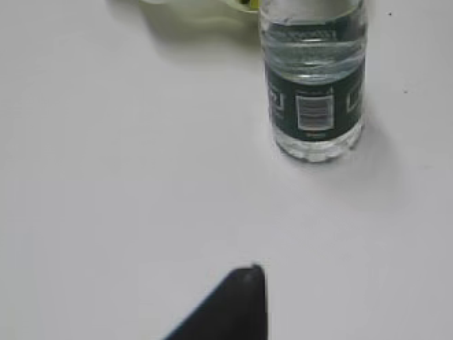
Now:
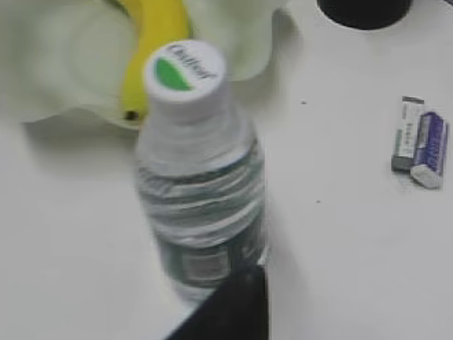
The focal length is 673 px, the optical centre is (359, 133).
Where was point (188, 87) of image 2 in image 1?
out of view
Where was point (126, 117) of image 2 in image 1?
[240, 0]
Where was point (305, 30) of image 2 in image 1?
out of view
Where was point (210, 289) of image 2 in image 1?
[312, 143]
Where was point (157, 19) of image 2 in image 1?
out of view
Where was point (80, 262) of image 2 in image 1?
[195, 129]
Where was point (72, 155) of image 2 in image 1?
[186, 48]
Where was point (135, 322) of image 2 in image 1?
[243, 177]
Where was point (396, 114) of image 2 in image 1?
out of view
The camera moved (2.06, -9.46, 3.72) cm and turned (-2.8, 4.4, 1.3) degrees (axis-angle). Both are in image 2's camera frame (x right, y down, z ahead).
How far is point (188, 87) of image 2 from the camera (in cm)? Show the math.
Same point in image 1: out of view, so can't triangulate
Depth by eye ≈ 25.4 cm
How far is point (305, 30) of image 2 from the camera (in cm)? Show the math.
Same point in image 1: out of view, so can't triangulate
Depth by eye ≈ 50.7 cm
